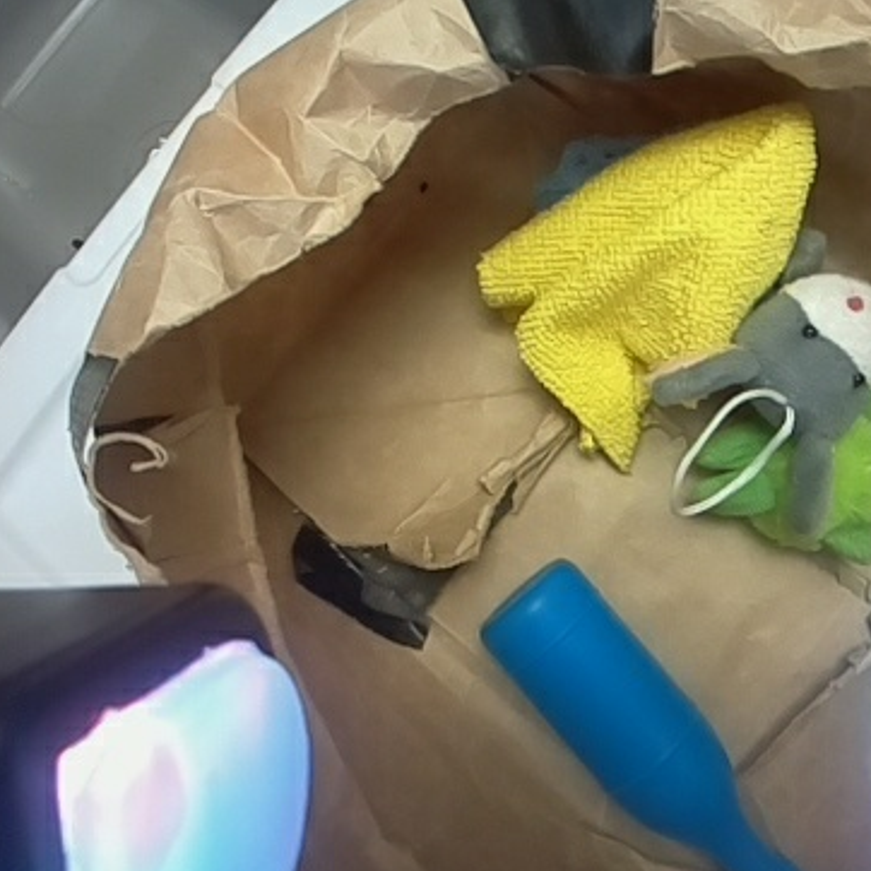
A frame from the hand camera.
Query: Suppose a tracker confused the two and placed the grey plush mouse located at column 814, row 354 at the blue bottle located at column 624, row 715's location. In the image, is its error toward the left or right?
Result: Left.
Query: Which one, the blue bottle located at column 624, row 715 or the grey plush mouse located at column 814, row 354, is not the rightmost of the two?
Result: The blue bottle.
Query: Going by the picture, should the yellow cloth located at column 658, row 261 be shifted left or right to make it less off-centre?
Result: Left.
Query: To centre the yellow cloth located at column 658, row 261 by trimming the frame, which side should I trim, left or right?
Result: Left.
